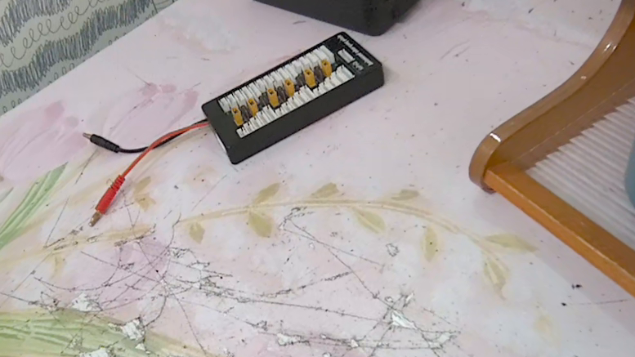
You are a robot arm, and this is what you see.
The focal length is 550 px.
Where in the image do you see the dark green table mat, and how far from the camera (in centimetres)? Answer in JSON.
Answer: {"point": null, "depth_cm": null}
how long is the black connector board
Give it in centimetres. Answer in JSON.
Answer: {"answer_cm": 14.1}
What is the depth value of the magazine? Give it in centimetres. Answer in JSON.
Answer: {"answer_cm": null}
